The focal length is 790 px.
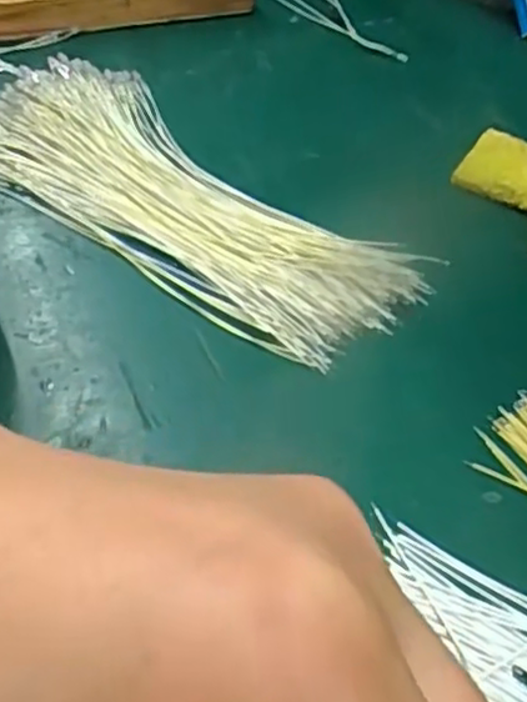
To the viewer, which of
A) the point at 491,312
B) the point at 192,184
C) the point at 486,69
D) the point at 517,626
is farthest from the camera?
the point at 486,69

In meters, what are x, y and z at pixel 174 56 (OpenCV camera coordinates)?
(-0.044, -0.143, 0.367)

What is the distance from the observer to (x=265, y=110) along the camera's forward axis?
0.34 m

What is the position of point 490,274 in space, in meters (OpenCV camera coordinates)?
(0.083, -0.029, 0.285)

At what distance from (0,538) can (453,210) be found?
0.24 meters

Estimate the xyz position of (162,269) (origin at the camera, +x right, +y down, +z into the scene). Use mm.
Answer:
(-36, -30, 282)

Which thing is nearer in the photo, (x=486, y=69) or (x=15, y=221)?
(x=15, y=221)

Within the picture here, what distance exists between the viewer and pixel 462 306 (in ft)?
0.90

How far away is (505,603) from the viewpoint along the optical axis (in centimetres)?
21.2

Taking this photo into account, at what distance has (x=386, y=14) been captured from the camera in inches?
15.78

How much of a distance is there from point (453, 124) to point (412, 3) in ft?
0.38

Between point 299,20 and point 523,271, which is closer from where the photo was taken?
point 523,271

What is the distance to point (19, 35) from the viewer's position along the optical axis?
14.51 inches

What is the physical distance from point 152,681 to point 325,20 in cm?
35.8

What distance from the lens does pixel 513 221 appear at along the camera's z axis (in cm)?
30.3

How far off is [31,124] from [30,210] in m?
0.04

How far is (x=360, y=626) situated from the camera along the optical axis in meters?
0.10

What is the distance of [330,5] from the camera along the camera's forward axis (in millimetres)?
385

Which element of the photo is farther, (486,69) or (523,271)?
(486,69)

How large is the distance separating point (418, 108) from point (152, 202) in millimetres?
134

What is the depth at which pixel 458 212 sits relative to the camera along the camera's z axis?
0.30 m

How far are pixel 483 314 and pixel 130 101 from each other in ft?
0.59

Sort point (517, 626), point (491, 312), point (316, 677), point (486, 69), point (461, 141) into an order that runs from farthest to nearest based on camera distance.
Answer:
point (486, 69)
point (461, 141)
point (491, 312)
point (517, 626)
point (316, 677)
